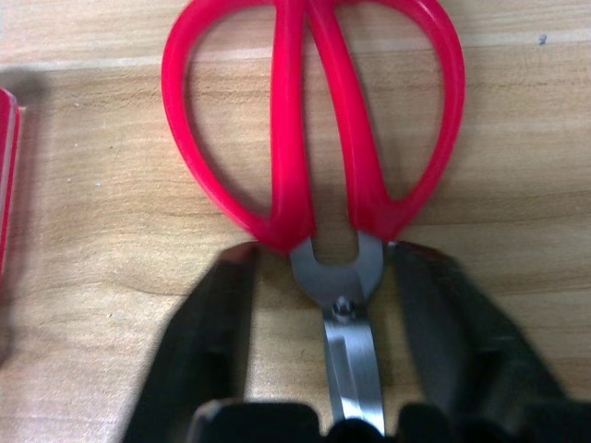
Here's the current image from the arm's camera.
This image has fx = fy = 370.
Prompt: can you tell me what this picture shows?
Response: a pair of red-handled scissors lies on a wood-grain surface between the dark fingers of a gripper, with part of another red object at the left edge.

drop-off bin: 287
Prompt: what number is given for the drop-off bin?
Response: 287

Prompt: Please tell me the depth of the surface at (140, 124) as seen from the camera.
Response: 0.117m

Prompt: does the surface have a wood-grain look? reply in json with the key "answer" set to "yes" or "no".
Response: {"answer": "yes"}

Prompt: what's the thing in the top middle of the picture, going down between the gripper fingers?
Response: a pair of scissors

